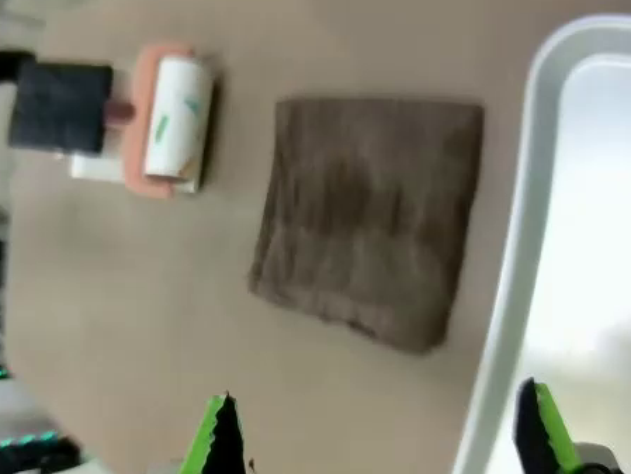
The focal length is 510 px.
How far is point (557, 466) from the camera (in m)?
0.081
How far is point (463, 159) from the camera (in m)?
0.298
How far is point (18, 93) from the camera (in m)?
0.389
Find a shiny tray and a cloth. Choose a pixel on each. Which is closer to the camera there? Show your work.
Shiny tray: at (620, 253), depth ≈ 24.2 cm
Cloth: at (374, 217), depth ≈ 33.5 cm
Comparison: 24.2 < 33.5
Closer: shiny tray
